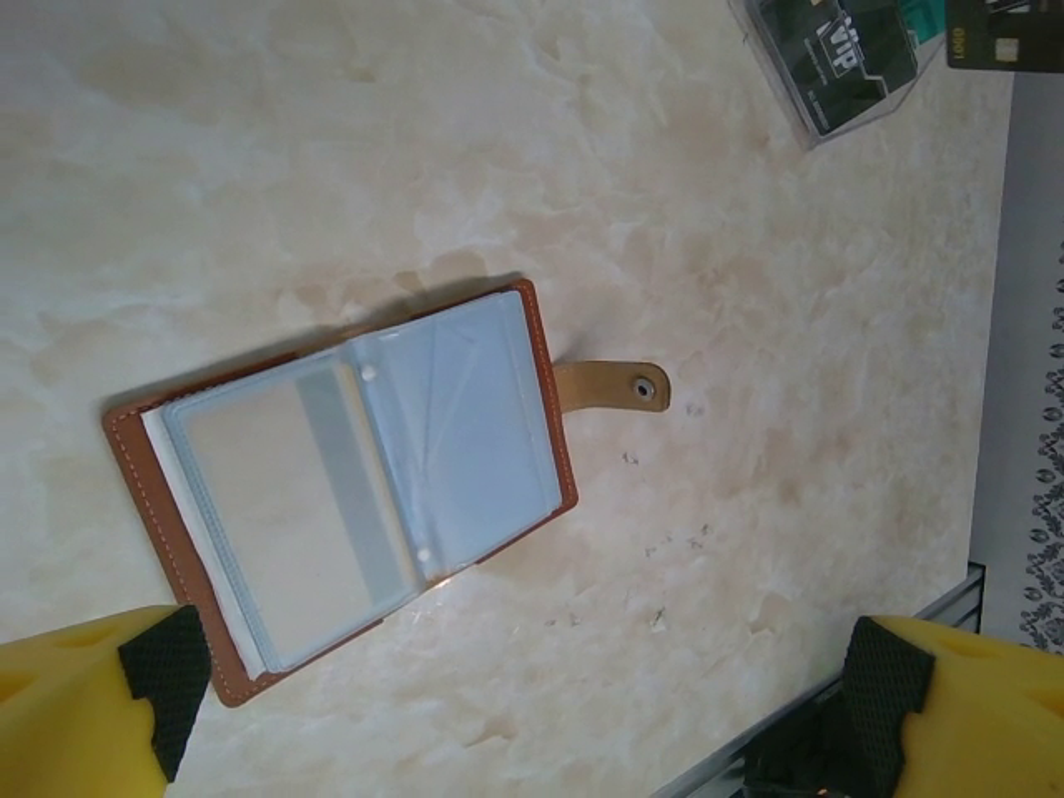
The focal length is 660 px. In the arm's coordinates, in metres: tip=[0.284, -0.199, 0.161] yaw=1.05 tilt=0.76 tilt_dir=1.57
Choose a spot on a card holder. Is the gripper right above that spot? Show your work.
Card holder: at (482, 416)
Spot straight below the gripper: (239, 479)
Error right in the image ≈ 0.089 m
Error up in the image ≈ 0.014 m
Image right, in the arm's axes = (cos(yaw), sin(yaw)) = (cos(1.05), sin(1.05)) = (0.498, 0.867)
Image up, in the arm's axes = (-sin(yaw), cos(yaw)) = (-0.867, 0.498)
Move = error right × image right + error up × image up = 0.089 × (0.498, 0.867) + 0.014 × (-0.867, 0.498) = (0.032, 0.084) m
New position = tip + move = (0.284, -0.199) + (0.032, 0.084) = (0.316, -0.115) m
Length of the move = √(0.032² + 0.084²) = 0.090 m
Lined up (within 0.02 m)? 0.090 ≥ 0.02, so no
